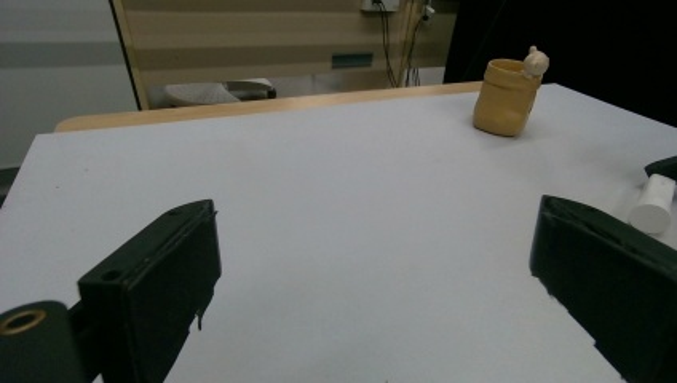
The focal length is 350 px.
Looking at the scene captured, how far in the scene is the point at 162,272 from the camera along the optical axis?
0.217ft

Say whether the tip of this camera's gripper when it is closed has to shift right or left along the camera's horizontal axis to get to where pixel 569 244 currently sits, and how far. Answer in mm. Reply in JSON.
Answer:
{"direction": "right", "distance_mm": 43}

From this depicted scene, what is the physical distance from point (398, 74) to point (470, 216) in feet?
5.089

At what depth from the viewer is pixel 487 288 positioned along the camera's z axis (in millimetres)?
234

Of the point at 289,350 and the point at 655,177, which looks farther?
the point at 655,177

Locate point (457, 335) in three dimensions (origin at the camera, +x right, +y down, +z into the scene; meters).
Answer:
(0.070, 0.085, 0.202)

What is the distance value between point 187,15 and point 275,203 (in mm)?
1229

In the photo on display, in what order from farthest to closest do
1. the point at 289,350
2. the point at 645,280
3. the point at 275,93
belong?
1. the point at 275,93
2. the point at 289,350
3. the point at 645,280

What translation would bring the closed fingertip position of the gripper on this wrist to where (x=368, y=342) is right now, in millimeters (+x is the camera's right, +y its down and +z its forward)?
(7, 78, 82)

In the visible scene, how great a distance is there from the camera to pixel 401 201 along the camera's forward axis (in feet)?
1.012

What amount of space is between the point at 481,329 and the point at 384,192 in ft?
0.478

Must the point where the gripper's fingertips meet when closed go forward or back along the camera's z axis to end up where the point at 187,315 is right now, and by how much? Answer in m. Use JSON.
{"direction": "back", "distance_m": 0.039}

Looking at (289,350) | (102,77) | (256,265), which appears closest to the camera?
(289,350)

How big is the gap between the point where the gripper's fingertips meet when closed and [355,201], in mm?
190

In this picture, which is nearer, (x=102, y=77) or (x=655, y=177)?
(x=655, y=177)

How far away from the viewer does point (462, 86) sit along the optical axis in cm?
64.8

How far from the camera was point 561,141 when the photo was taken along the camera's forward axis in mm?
442

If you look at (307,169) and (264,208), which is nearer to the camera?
(264,208)

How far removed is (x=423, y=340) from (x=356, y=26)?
60.64 inches

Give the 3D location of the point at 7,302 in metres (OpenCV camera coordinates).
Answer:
(-0.191, 0.064, 0.199)

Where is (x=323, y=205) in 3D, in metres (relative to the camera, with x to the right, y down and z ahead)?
(-0.013, 0.011, 0.297)

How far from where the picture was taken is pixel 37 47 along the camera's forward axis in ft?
3.544

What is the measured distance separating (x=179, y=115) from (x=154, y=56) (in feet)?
3.273

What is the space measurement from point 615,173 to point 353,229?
320 millimetres

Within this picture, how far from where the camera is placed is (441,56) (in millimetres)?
1733

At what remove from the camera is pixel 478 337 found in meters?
0.203

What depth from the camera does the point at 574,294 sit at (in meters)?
0.078
